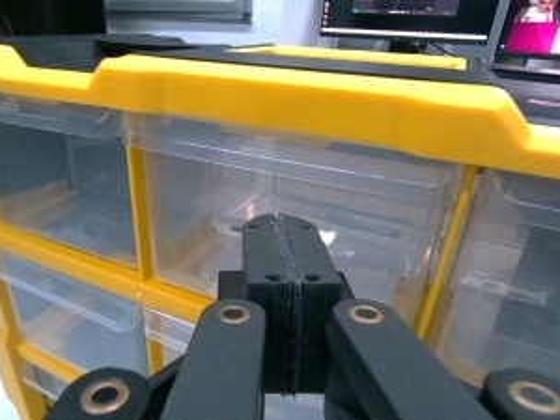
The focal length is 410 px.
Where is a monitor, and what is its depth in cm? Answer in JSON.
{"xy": [419, 21], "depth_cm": 141.0}
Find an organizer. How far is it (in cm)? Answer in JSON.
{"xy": [540, 305], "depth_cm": 12.2}
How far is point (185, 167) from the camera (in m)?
0.161
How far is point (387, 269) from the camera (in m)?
0.141
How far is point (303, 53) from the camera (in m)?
0.240
